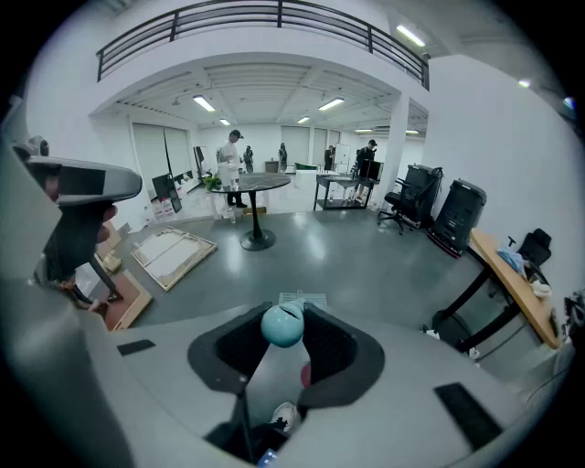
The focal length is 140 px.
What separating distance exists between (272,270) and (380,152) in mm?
6115

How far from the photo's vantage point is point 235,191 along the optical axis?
901mm

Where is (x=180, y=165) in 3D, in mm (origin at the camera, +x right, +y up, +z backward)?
(-3895, 2388, -3720)

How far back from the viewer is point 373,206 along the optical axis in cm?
261.1

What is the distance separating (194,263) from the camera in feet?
3.904

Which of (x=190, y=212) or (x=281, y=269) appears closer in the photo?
(x=281, y=269)

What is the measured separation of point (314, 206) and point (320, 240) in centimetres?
123.0

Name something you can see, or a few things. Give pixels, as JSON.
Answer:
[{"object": "mop handle", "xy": [281, 328]}]

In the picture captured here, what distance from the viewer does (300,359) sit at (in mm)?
563

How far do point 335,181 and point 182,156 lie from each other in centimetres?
520.2

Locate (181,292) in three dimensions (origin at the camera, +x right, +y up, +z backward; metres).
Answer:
(-0.939, -0.492, -0.929)

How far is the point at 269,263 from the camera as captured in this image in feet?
4.206

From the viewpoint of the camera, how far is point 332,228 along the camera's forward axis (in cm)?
189.3

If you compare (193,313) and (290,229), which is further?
(290,229)

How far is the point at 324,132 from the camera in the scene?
5167 millimetres

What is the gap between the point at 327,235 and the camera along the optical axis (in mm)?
1727

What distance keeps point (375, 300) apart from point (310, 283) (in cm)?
54.1

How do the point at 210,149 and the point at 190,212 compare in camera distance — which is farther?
the point at 210,149
